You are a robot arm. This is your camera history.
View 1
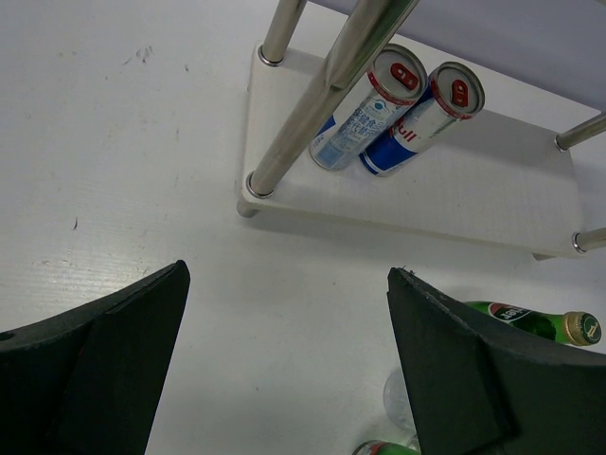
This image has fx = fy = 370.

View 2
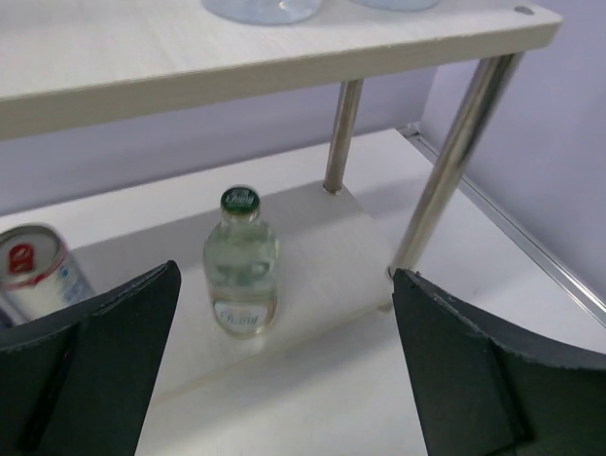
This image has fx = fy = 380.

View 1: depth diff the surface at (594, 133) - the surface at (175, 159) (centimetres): 11.5
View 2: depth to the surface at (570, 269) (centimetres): 59.4
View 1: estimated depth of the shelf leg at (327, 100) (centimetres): 22.2
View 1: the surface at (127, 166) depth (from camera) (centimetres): 38.7
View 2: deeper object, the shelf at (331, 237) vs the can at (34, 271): shelf
